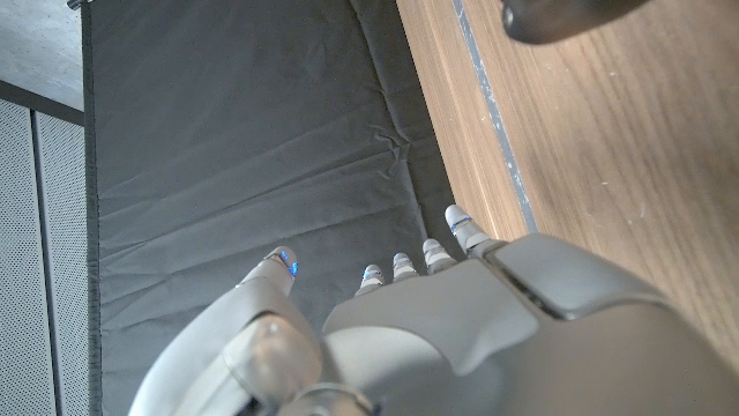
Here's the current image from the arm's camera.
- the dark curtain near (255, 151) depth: 570 millimeters
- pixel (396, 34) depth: 552 millimeters
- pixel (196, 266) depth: 553 millimeters
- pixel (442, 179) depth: 500 millimeters
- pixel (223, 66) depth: 622 millimeters
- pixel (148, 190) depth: 609 millimeters
